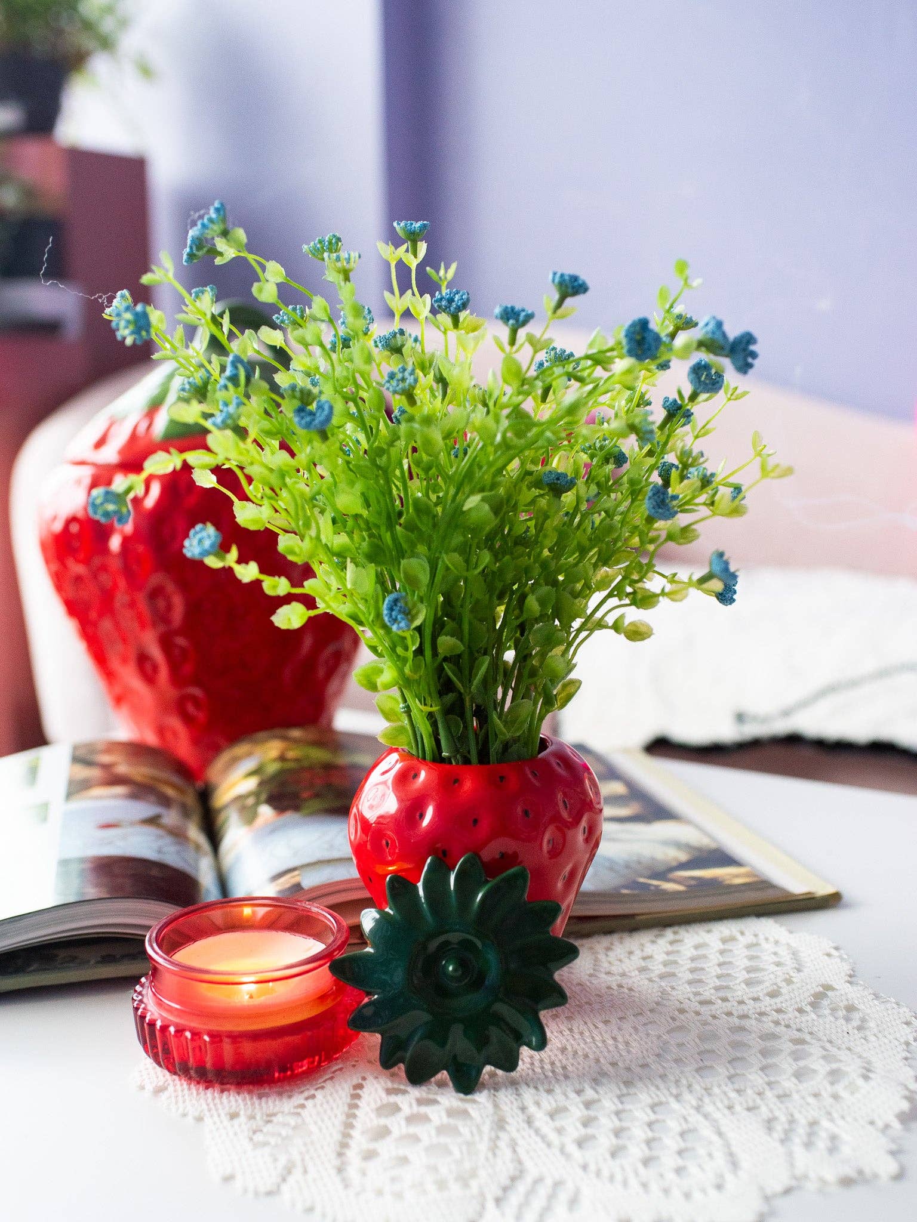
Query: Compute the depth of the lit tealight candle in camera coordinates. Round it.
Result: The depth is 0.61 metres.
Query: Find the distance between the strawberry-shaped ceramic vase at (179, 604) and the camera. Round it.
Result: Close to 0.91 metres.
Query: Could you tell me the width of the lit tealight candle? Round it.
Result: About 0.08 metres, judging by the image.
